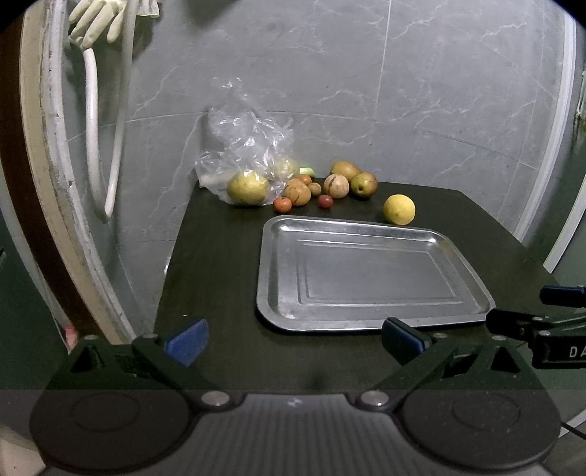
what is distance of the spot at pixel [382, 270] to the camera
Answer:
33.9 cm
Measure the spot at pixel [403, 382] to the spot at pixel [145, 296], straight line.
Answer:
79.1 cm
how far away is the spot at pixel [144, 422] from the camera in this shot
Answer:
4.3 cm
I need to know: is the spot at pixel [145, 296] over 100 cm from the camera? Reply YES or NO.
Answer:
NO
